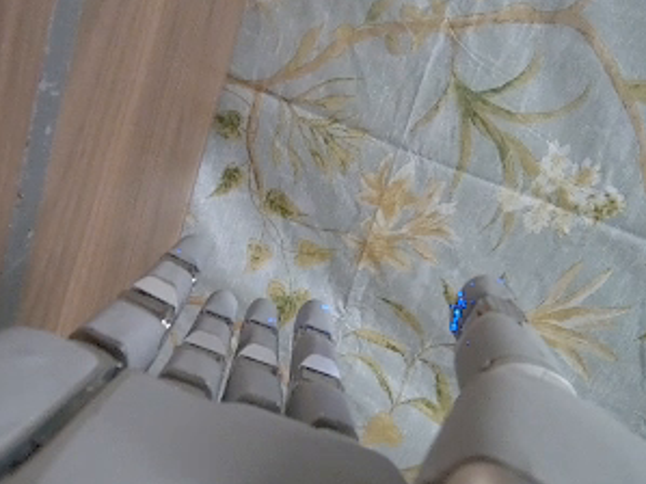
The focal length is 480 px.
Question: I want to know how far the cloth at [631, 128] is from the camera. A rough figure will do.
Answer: Roughly 0.43 meters.

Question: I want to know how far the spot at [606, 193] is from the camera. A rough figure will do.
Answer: Roughly 0.45 meters.

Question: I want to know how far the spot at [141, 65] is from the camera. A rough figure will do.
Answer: Roughly 0.28 meters.

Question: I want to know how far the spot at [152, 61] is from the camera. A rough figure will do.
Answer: Roughly 0.29 meters.

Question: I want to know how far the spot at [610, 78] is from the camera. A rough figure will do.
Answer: Roughly 0.43 meters.

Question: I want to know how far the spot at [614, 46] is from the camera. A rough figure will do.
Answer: Roughly 0.42 meters.

